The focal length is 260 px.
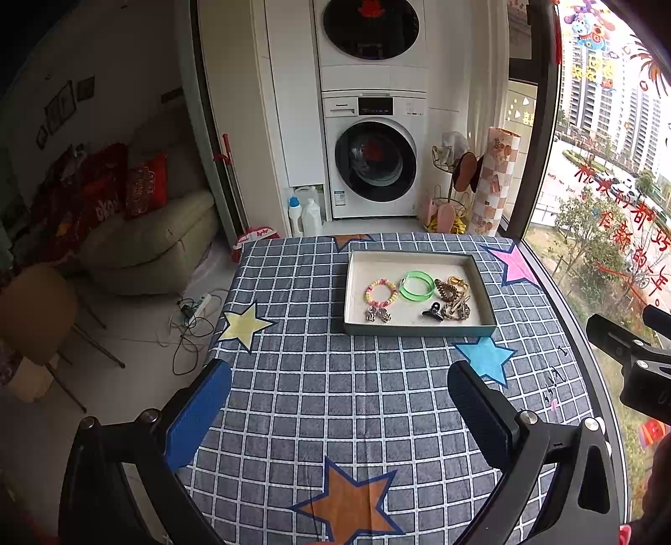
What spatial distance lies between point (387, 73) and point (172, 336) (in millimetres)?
1821

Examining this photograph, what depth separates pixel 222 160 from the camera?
1.121 metres

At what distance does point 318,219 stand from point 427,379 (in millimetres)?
1370

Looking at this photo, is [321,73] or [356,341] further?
[321,73]

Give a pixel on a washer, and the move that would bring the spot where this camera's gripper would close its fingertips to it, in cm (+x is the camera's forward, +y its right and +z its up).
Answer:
(375,158), offset (118.9, 21.0, 75.4)

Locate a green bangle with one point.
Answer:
(416,286)

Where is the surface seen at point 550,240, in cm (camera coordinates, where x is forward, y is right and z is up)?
(103.7, 114.9, 25.1)

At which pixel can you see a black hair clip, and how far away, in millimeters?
(433, 312), 470 millimeters

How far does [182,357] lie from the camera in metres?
1.068

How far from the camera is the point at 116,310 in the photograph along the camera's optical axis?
1.283 m

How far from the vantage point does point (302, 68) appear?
40.30 inches

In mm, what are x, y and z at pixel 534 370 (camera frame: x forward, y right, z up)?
(369, 373, -160)

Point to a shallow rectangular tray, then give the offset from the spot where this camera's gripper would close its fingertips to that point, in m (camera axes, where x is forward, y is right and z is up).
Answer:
(418, 329), offset (0.306, 0.142, -0.041)

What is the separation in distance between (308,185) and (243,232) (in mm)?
532

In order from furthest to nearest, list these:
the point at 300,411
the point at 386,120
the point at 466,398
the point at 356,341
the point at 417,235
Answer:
the point at 386,120 → the point at 417,235 → the point at 356,341 → the point at 300,411 → the point at 466,398

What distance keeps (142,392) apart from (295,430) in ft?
3.648

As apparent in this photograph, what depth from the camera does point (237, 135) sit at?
40.46 inches

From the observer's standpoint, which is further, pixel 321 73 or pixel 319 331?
pixel 321 73

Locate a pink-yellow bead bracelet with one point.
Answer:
(381, 292)

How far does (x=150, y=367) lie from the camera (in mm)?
1022

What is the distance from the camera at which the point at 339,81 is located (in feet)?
3.523

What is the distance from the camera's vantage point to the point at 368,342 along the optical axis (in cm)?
45.7
